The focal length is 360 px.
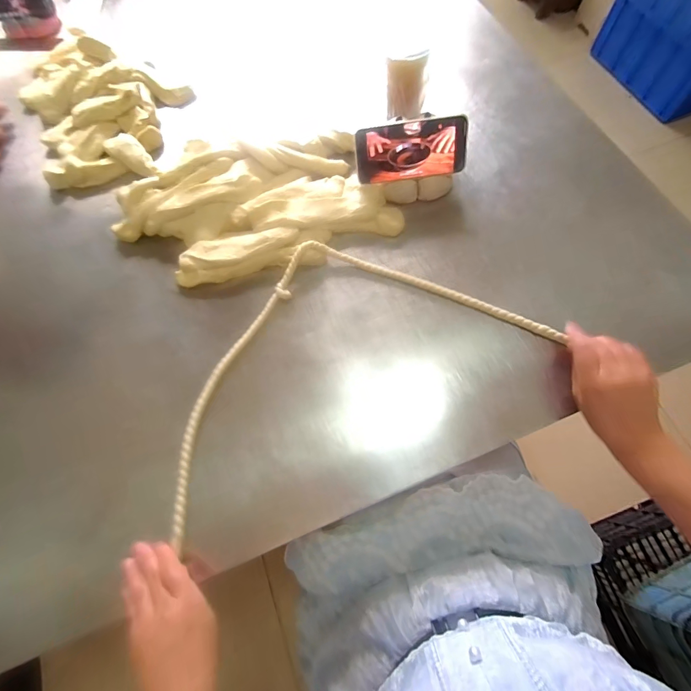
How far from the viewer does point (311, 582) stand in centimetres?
47.1

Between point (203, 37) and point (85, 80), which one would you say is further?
point (203, 37)

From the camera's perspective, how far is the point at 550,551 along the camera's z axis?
19.57 inches

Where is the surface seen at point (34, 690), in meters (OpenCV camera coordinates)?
(-0.774, 0.861, 0.893)

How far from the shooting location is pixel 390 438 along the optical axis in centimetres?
42.7

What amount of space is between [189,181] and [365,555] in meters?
0.57

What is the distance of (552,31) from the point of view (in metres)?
1.77

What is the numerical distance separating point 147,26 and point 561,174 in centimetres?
88.0

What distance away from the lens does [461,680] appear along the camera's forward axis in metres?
0.27

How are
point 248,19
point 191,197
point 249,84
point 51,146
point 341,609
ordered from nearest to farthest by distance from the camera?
point 341,609 < point 191,197 < point 51,146 < point 249,84 < point 248,19

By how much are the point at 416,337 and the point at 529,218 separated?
0.27 m

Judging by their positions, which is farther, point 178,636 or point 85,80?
point 85,80

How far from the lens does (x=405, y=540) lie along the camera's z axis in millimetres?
468

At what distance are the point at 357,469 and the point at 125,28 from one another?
3.253 ft

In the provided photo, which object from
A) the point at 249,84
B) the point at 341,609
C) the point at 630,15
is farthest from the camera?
the point at 630,15

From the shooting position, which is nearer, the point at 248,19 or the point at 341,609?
the point at 341,609

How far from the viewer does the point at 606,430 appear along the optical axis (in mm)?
389

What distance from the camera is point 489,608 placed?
0.40 meters

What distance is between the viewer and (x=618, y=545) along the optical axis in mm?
807

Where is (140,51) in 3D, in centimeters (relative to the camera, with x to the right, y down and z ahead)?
(-41.2, -59.1, 72.0)

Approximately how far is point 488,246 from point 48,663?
1.31 metres

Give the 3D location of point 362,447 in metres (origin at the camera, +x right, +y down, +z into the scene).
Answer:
(0.021, 0.121, 0.424)

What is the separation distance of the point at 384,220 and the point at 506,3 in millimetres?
2204
